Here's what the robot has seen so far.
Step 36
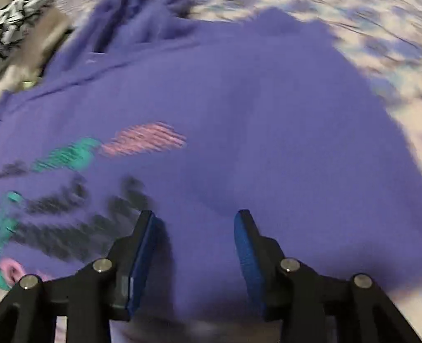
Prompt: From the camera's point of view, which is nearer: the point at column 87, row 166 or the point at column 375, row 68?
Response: The point at column 87, row 166

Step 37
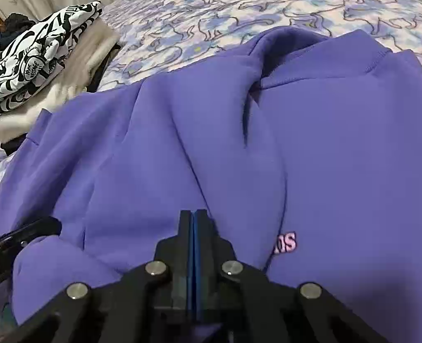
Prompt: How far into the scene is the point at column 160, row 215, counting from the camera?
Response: Roughly 5.5 in

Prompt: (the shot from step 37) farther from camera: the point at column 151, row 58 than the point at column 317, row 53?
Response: Yes

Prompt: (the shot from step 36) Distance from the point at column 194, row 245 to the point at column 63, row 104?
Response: Roughly 8.0 in

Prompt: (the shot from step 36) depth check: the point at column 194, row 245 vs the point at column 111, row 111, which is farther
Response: The point at column 111, row 111

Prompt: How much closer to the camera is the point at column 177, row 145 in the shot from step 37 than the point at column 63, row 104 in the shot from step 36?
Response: 2.4 in

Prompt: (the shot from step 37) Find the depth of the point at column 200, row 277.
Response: Roughly 3.2 in

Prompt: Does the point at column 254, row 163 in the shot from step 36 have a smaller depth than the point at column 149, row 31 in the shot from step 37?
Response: Yes

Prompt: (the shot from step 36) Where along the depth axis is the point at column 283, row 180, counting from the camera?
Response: Roughly 4.7 in

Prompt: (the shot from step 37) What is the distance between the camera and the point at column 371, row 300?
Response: Roughly 3.7 in

